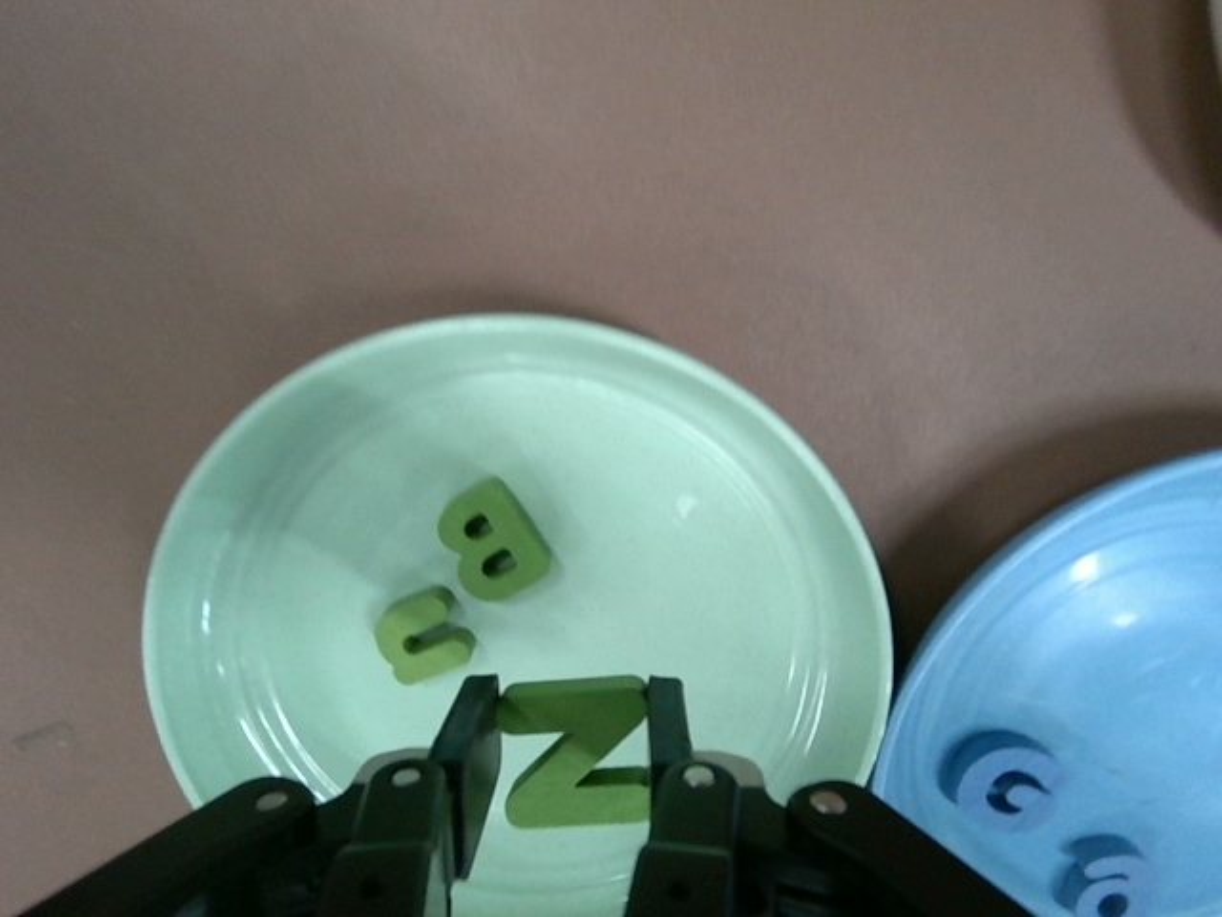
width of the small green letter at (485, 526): 2.2 centimetres
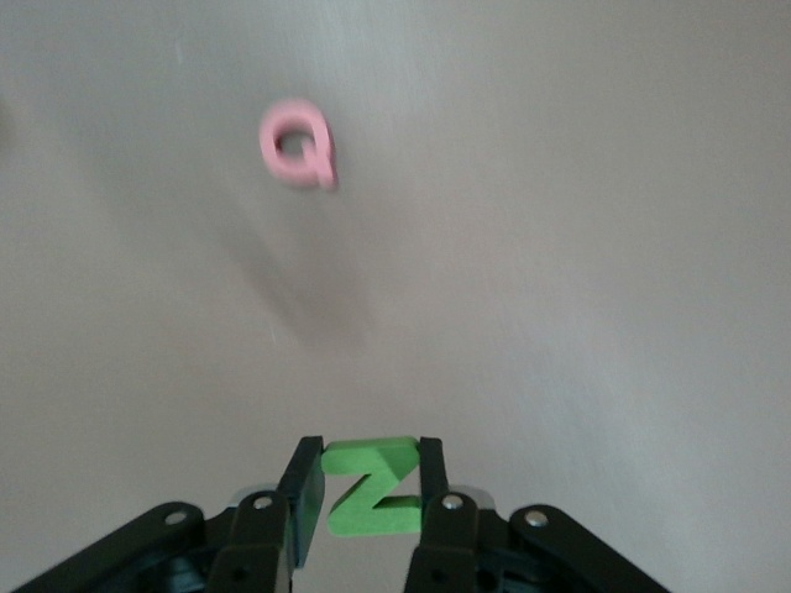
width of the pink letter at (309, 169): 3.3 centimetres
